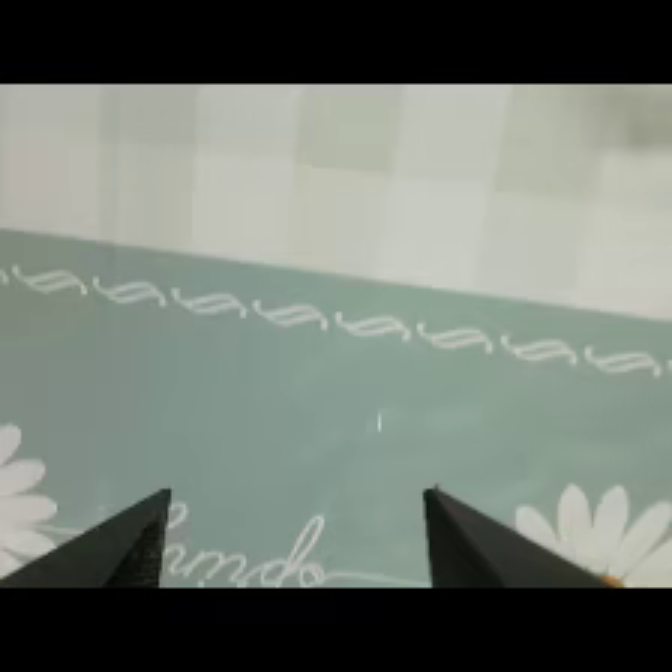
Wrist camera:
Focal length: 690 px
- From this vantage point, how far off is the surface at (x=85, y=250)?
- About 29.8 centimetres.
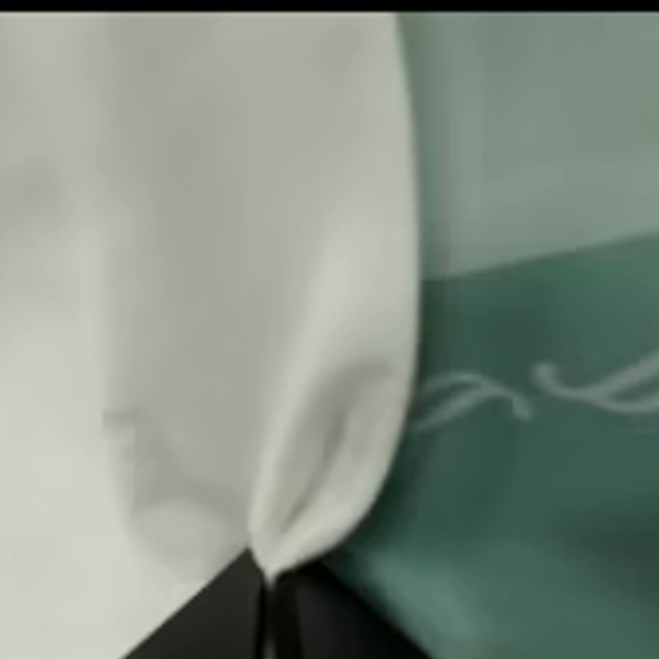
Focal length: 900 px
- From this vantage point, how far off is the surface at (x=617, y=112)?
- About 11.6 centimetres.
